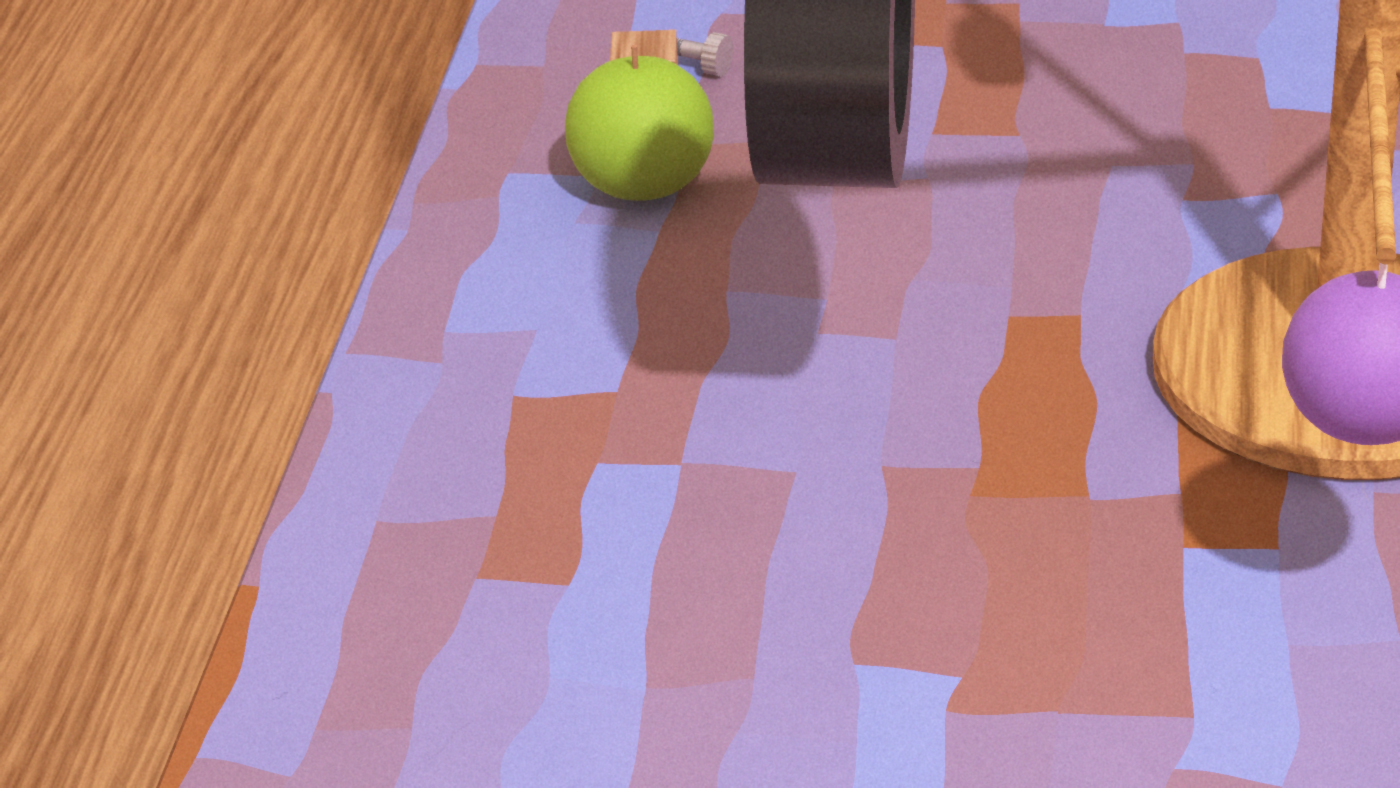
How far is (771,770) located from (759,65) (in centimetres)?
23.2

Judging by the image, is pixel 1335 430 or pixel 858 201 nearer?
pixel 1335 430

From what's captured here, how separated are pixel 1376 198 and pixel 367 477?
392mm

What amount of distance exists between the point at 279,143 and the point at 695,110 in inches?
59.04

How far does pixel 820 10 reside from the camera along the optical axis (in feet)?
3.385

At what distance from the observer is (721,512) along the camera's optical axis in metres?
1.151

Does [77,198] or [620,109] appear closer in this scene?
[620,109]

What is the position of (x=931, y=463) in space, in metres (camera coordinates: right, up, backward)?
(0.086, -0.026, -1.170)

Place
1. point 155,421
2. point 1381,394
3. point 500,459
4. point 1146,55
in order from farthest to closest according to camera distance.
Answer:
1. point 155,421
2. point 1146,55
3. point 500,459
4. point 1381,394

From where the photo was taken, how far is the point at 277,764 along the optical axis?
41.26 inches

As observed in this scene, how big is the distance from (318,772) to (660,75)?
38.4cm

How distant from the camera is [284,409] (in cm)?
242.1

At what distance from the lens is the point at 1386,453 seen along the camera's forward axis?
1.141 m

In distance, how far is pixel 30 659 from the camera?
218.5cm

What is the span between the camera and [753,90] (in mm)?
1043

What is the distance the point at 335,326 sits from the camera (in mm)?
2513

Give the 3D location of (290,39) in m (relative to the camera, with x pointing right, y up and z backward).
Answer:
(-0.379, 0.329, -2.914)
